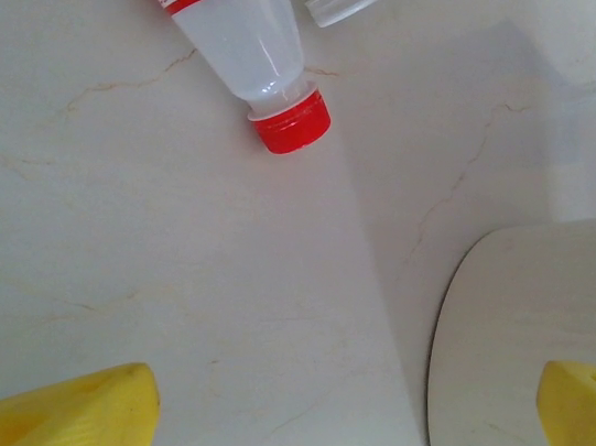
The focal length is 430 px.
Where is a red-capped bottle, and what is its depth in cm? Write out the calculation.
Location: (246, 26)
Edges: (208, 62), (290, 0)
Apparent size = √((290 − 208)² + (62 − 0)²) = 103 px
True size ≈ 3.7 cm
Distance = focal length × true size / apparent size = 430 × 3.7 / 103 = 15.4 cm
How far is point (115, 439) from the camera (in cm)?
7.9
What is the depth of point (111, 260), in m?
0.146
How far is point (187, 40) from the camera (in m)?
0.166
